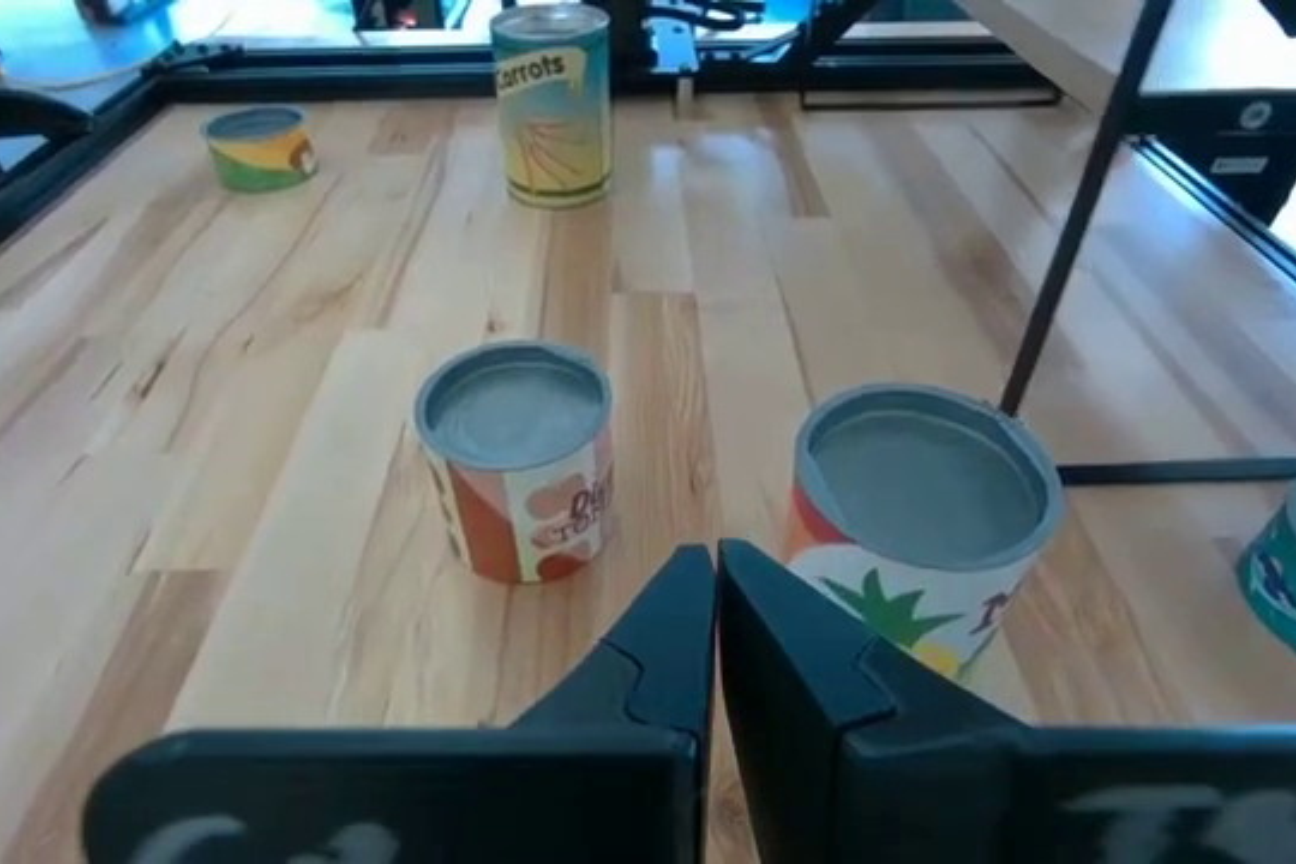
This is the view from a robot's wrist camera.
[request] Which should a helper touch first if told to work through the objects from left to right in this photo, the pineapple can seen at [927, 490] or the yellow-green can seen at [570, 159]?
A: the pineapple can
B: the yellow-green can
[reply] B
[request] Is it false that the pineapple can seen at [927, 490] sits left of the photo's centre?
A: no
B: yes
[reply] B
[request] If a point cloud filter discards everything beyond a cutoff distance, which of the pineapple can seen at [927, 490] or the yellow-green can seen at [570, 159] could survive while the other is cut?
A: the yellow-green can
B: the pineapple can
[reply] B
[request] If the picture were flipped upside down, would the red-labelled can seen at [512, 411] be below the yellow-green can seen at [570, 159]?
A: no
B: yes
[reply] A
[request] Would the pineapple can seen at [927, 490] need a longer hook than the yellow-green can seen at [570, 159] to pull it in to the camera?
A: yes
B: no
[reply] B
